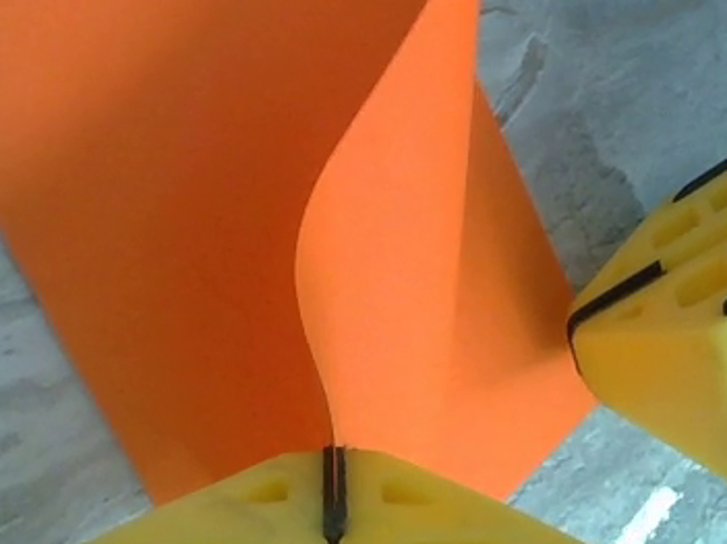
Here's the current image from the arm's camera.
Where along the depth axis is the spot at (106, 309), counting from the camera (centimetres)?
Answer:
12.0 centimetres.
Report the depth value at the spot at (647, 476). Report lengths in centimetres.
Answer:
18.9 centimetres.
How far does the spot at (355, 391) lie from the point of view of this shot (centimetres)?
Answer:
11.1 centimetres.
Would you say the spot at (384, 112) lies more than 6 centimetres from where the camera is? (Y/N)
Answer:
Y.
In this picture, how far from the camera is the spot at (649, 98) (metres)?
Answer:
0.191 metres.
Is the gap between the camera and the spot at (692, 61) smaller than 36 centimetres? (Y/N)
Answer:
Y.
